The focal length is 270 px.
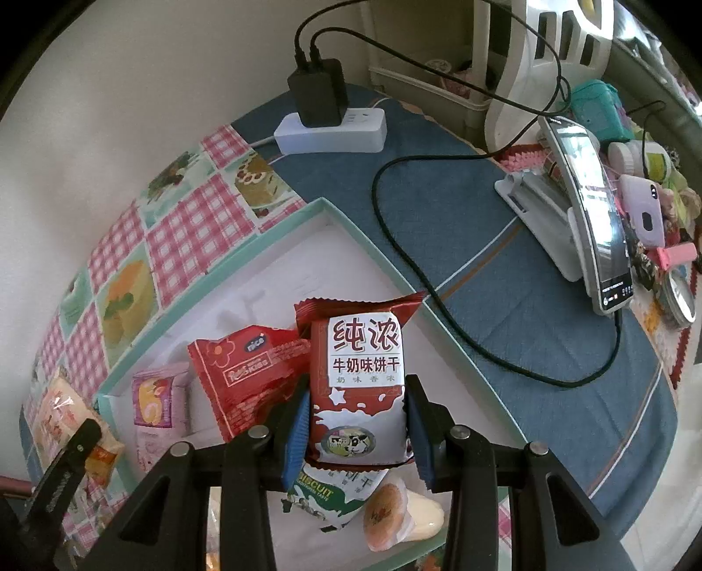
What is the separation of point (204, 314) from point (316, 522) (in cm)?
18.1

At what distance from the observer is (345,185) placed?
0.748 ft

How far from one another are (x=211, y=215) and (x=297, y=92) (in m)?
0.15

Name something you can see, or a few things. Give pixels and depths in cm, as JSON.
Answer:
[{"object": "red snack pack", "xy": [246, 374], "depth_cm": 13.1}, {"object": "small round jelly cup", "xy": [386, 514], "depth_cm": 11.5}, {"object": "green biscuit pack", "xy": [324, 496], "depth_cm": 12.4}, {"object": "pink pack", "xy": [156, 408], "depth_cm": 14.6}, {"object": "red milk biscuit pack", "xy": [360, 369], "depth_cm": 10.6}, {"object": "big flat tray", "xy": [246, 254], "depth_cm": 18.7}]

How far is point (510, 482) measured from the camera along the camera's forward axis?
0.198ft

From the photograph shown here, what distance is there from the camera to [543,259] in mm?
178

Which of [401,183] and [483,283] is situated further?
[401,183]

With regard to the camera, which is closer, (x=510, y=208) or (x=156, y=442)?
(x=156, y=442)

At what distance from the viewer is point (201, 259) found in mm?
224

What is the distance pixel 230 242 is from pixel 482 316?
0.719ft

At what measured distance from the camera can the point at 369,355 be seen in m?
0.11

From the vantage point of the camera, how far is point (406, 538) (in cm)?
10.5

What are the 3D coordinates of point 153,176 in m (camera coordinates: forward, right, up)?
(0.286, -0.306, 0.202)

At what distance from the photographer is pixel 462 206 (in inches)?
8.01

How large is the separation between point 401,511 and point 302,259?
0.18m

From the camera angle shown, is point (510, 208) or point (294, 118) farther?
point (294, 118)

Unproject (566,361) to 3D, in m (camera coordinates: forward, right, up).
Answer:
(0.151, 0.154, -0.038)

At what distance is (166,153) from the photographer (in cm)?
27.6
